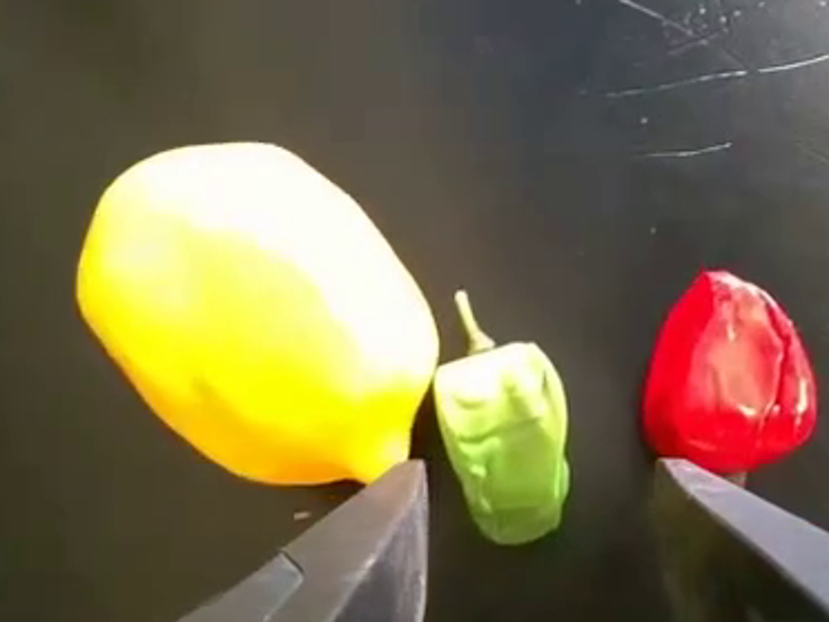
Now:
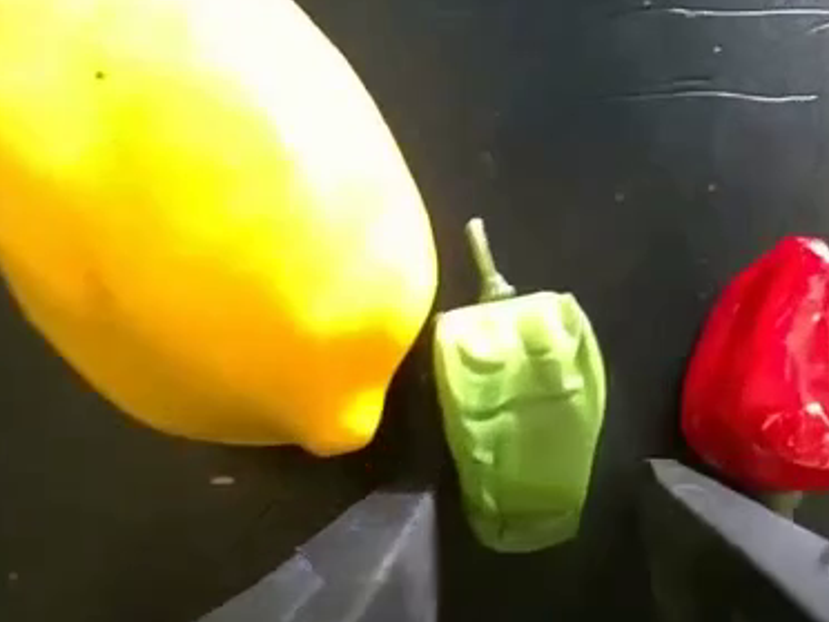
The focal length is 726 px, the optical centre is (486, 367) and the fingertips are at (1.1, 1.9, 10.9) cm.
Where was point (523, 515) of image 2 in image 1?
[513, 513]
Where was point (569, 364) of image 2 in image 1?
[536, 396]
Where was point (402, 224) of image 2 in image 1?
[403, 311]
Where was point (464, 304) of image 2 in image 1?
[455, 358]
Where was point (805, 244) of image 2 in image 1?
[715, 276]
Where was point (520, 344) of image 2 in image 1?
[497, 385]
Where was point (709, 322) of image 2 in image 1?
[657, 344]
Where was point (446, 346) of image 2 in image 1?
[442, 393]
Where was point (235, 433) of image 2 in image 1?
[305, 476]
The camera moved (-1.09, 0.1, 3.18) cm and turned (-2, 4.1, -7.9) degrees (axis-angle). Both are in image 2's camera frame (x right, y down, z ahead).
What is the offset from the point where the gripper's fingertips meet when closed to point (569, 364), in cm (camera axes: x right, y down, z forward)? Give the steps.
In image 1: (536, 396)
Lens distortion: small
Without the rotation = (536, 396) rotated by (2, -4.1, 7.9) degrees = (481, 374)
Shift in x = 481 − 569 = -88 px
Pixels from centre = 481 − 486 = -5 px
Depth = (focal length × move right − pixels from centre × move ahead) ÷ shift = (726 × (-1.09) − (-5) × 3.18) ÷ (-88) = (-791.34 − (-15.9)) ÷ (-88) = -775.44 ÷ (-88) = 8.8 cm
Right of the camera = (x − centre x) × depth ÷ focal length = (569 − 486) × 8.8 ÷ 726 = 1.0 cm
Down from the camera = (y − centre y) × depth ÷ focal length = (364 − 367) × 8.8 ÷ 726 = 0.0 cm
Offset = (right, down, depth) − fingertips = (1.0, 0.0, 8.8) − (1.1, 1.9, 10.9) = (-0.1, -1.9, -2.1) cm
Would closing now pinch that exact spot? no
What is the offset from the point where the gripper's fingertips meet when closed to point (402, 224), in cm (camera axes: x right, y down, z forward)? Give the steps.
In image 1: (403, 311)
Lens distortion: small
Without the rotation = (403, 311) rotated by (2, -4.1, 7.9) degrees = (360, 270)
Shift in y = 270 − 224 = 46 px
Pixels from centre = 270 − 367 = -97 px
Depth = (focal length × move down − pixels from centre × move ahead) ÷ shift = (726 × 0.1 − (-97) × 3.18) ÷ 46 = (72.6 − (-308.46)) ÷ 46 = 381.06 ÷ 46 = 8.3 cm
Right of the camera = (x − centre x) × depth ÷ focal length = (402 − 486) × 8.3 ÷ 726 = -1.0 cm
Down from the camera = (y − centre y) × depth ÷ focal length = (224 − 367) × 8.3 ÷ 726 = -1.6 cm
Offset = (right, down, depth) − fingertips = (-1.0, -1.6, 8.3) − (1.1, 1.9, 10.9) = (-2.1, -3.5, -2.6) cm
Would closing now pinch that exact spot? no
